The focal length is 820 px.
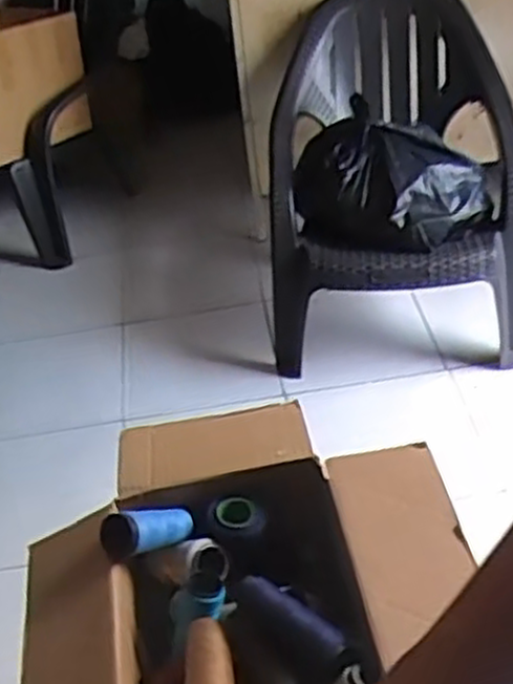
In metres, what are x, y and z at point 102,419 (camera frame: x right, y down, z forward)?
(-0.357, 0.179, 1.888)

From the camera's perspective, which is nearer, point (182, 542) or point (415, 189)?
point (182, 542)

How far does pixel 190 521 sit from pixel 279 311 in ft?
3.52

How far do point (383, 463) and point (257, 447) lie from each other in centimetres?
13.5

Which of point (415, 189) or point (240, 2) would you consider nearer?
point (415, 189)

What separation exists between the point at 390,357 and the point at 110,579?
54.20 inches

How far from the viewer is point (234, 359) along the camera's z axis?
206.1 centimetres

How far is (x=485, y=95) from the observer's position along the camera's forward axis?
2.17 metres

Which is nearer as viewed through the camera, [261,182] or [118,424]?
[118,424]

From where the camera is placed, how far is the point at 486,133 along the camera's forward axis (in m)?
2.25

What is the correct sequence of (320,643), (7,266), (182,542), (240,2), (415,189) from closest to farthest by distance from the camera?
(320,643), (182,542), (415,189), (240,2), (7,266)

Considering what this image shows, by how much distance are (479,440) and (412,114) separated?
841 millimetres

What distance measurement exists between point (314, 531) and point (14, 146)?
5.527 ft

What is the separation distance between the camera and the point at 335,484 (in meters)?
0.82

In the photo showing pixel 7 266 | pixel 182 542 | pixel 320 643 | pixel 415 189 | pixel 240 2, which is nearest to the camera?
pixel 320 643

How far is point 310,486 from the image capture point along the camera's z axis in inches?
34.45

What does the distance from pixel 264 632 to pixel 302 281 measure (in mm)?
1180

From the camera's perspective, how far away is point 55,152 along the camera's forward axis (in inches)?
93.14

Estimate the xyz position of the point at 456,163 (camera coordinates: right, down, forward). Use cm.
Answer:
(42.3, -37.6, 178.5)

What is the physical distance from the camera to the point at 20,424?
73.38 inches

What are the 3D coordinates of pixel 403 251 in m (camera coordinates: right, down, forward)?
(0.311, -0.191, 1.775)

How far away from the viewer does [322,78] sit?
6.632 feet

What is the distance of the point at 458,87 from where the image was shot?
2.11 metres
